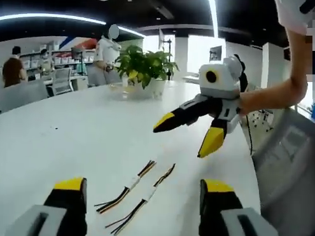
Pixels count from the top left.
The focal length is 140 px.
> How far does the camera sit from the potted plant @ (145,68)?
71 cm
> Can you measure the white table @ (39,151) to the potted plant @ (145,68)?
65 cm
> From the camera's point of view, is the spot at pixel (136,26) more than 300 cm away?
Yes
> Which object, the white table @ (39,151) or the spot at pixel (54,192), has more distance to the camera?
The white table @ (39,151)
> For this photo, is the spot at pixel (248,39) or the spot at pixel (168,177) closer to the camera?
The spot at pixel (168,177)
> Distance from camera to the spot at pixel (246,47): does it exceed 700 cm?
No
